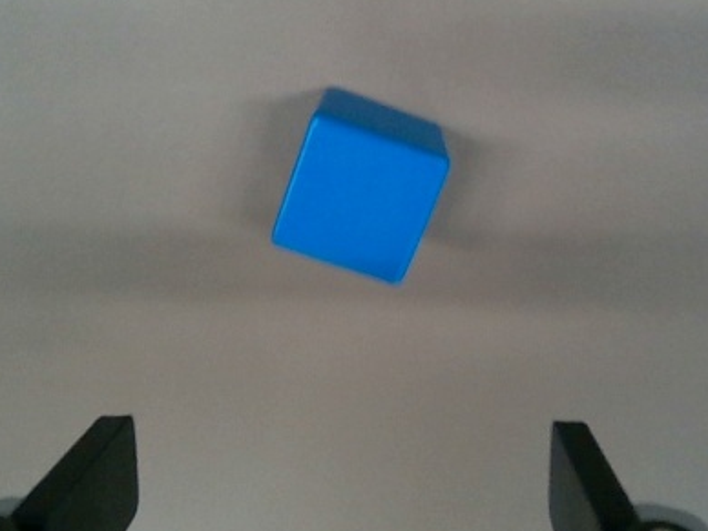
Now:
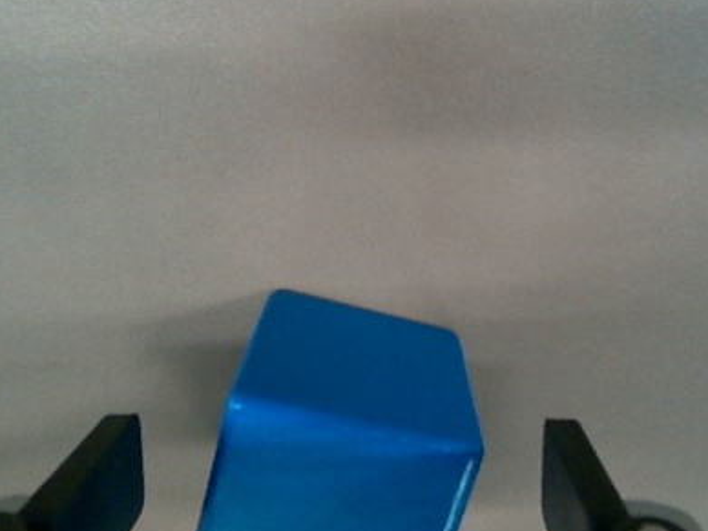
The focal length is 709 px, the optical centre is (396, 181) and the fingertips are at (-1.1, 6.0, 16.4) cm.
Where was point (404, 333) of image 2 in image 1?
[410, 118]
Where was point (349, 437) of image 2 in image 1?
[374, 143]
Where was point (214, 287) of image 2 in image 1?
[290, 80]
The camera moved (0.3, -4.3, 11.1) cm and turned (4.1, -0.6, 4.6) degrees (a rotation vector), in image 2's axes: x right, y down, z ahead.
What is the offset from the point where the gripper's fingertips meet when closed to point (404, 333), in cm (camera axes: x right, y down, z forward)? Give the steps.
In image 1: (410, 118)
Lens distortion: small
Corrected for the turn = (410, 118) rotated by (-4.1, 0.6, -4.6) degrees = (414, 168)
Shift in y = 168 - 333 = -165 px
Pixels from centre = 168 - 181 = -13 px
Depth = (focal length * move down - pixels from centre * move ahead) / shift = (709 * (-4.3) - (-13) * 11.1) / (-165) = (-3048.7 - (-144.3)) / (-165) = -2904.4 / (-165) = 17.6 cm
Right of the camera = (x - centre x) * depth / focal length = (404 - 396) * 17.6 / 709 = 0.2 cm
Down from the camera = (y - centre y) * depth / focal length = (333 - 181) * 17.6 / 709 = 3.8 cm
From the fingertips = (right, down, depth) - fingertips = (0.2, 3.8, 17.6) - (-1.1, 6.0, 16.4) = (1.3, -2.2, 1.2) cm
If I closed now, would that point be between the fingertips? no
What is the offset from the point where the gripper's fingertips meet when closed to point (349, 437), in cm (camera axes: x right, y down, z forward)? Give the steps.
In image 1: (374, 143)
Lens distortion: small
Corrected for the turn = (374, 143) rotated by (-4.1, 0.6, -4.6) degrees = (381, 195)
Shift in y = 195 - 437 = -242 px
Pixels from centre = 195 - 181 = 14 px
Depth = (focal length * move down - pixels from centre * move ahead) / shift = (709 * (-4.3) - 14 * 11.1) / (-242) = (-3048.7 - 155.4) / (-242) = -3204.1 / (-242) = 13.2 cm
Right of the camera = (x - centre x) * depth / focal length = (349 - 396) * 13.2 / 709 = -0.9 cm
Down from the camera = (y - centre y) * depth / focal length = (437 - 181) * 13.2 / 709 = 4.8 cm
From the fingertips = (right, down, depth) - fingertips = (-0.9, 4.8, 13.2) - (-1.1, 6.0, 16.4) = (0.2, -1.2, -3.2) cm
If I closed now, would that point be between the fingertips? maybe
